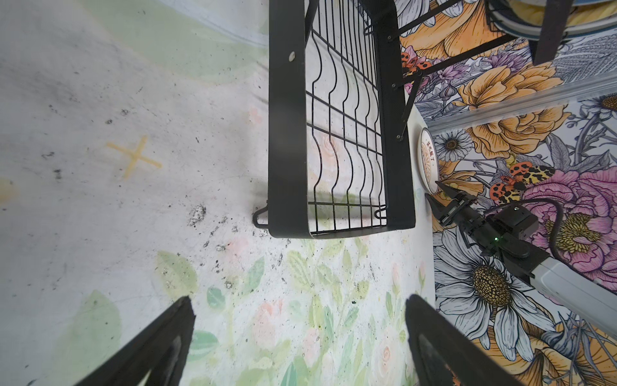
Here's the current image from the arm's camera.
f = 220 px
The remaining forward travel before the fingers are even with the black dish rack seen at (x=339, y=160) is 239 mm.
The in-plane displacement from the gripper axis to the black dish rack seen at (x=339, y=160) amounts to 60 mm right and 23 mm down.
